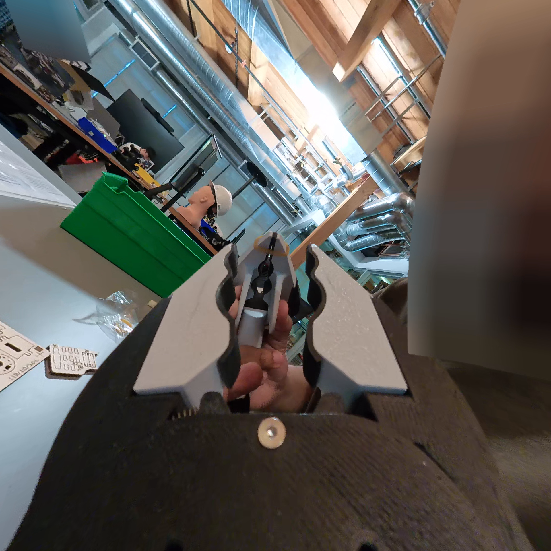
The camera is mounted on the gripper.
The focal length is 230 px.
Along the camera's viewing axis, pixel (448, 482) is 0.04 m out.
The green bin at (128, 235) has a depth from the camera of 0.37 m.
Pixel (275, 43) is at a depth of 2.26 m.
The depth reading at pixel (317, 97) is 2.40 m.
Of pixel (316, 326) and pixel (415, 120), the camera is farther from pixel (415, 120).
